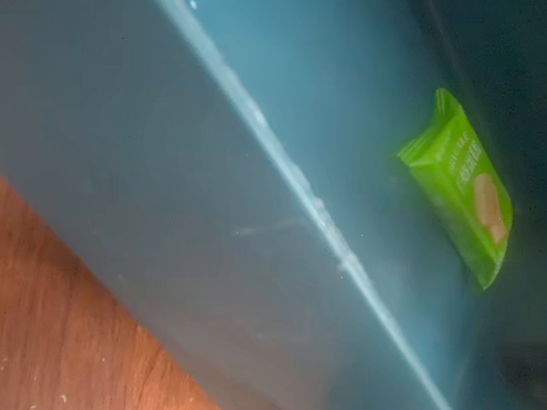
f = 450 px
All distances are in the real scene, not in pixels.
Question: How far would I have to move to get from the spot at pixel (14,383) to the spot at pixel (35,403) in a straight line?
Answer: It comes to 0.9 cm.

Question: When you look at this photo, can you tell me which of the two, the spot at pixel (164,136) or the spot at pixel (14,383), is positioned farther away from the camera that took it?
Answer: The spot at pixel (14,383).

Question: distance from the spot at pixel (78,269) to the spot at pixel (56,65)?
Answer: About 11.5 cm apart.

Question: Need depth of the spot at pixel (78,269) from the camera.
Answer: About 16.7 cm from the camera.

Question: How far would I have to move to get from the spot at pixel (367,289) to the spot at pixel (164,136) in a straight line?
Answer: The distance is about 3.6 cm.

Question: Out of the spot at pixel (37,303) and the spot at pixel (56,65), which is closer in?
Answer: The nearer one is the spot at pixel (56,65).

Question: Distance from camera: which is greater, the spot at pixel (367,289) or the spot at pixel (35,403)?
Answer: the spot at pixel (35,403)

